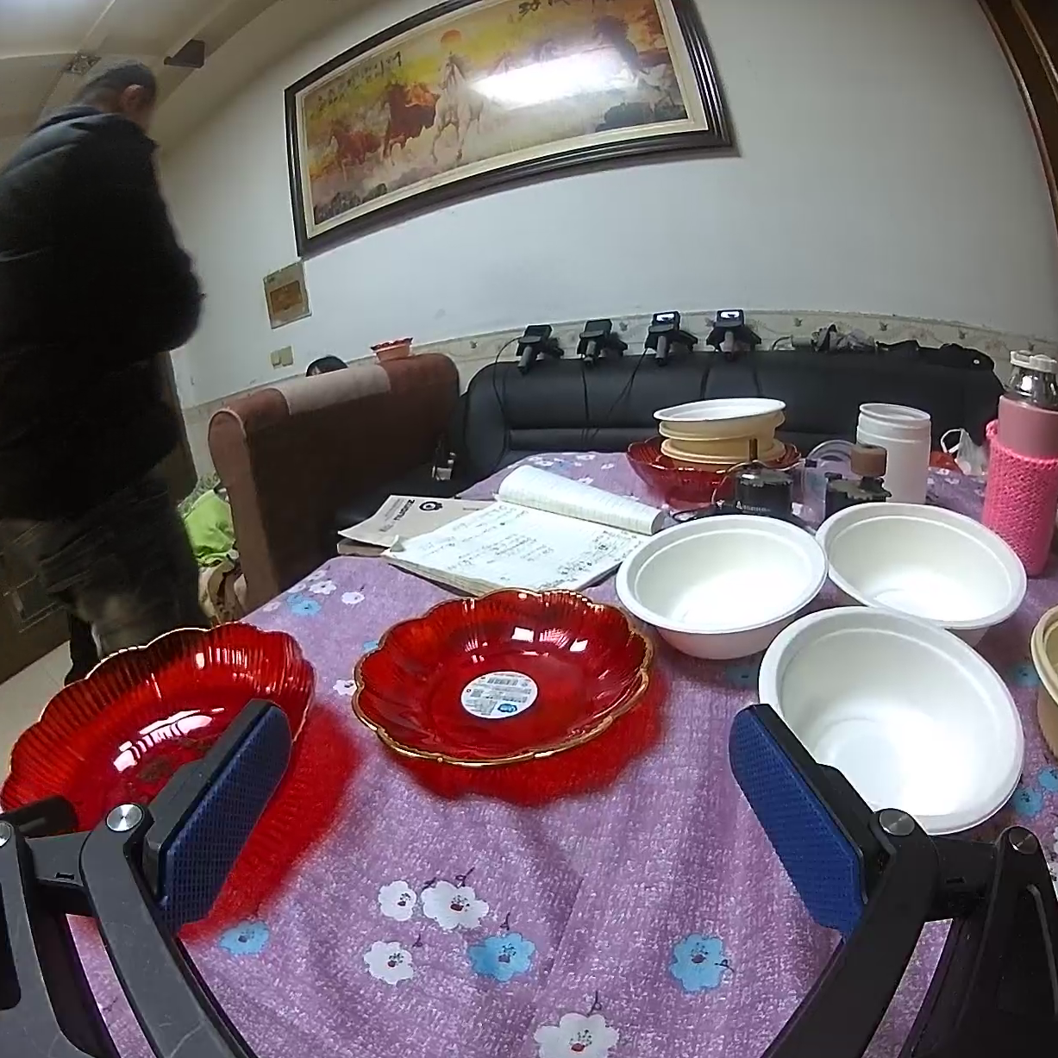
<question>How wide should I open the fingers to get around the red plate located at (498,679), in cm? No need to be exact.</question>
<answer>16 cm</answer>
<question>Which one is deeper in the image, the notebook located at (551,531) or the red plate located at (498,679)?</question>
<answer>the notebook</answer>
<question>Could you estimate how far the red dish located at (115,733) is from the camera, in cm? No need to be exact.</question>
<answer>25 cm</answer>
